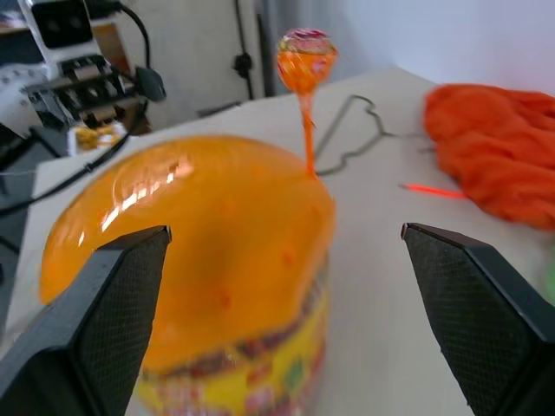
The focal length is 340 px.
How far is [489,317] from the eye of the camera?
0.217ft

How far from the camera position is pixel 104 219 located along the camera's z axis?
0.148 meters

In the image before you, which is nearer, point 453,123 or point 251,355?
point 251,355

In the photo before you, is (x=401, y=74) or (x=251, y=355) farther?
(x=401, y=74)

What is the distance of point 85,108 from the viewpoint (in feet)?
0.937

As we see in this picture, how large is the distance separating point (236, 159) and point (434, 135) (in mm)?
413

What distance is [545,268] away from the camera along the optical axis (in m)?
0.338

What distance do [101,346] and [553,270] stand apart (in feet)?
1.339

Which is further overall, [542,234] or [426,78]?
[426,78]

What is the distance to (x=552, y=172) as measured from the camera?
1.164ft

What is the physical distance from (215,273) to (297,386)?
9.9cm

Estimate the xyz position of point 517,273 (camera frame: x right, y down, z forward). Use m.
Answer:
(0.049, 0.014, 0.068)

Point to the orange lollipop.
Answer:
(305, 60)

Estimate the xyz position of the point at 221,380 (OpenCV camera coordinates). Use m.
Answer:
(-0.023, 0.079, 0.152)

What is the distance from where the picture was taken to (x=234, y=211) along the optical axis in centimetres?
14.1

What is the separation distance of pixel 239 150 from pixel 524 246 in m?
0.351

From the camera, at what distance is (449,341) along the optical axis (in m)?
0.079

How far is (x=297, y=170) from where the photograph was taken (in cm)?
17.0
